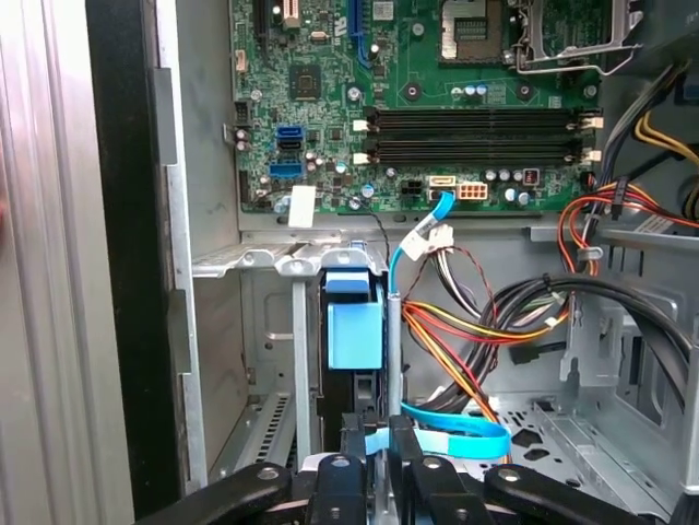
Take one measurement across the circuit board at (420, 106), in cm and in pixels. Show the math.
Actual span ~ 24.0 cm
Endpoints: (235, 106), (595, 106)
Apparent span = 595 - 235 = 360 px
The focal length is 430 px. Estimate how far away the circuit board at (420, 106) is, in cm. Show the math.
Depth = focal length * actual span / apparent span = 430 * 24.0 / 360 = 28.7 cm
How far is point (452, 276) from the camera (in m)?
0.290
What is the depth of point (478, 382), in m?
0.261
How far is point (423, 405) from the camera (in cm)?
26.2
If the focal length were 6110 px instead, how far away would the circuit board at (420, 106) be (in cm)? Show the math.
Depth = focal length * actual span / apparent span = 6110 * 24.0 / 360 = 407.3 cm
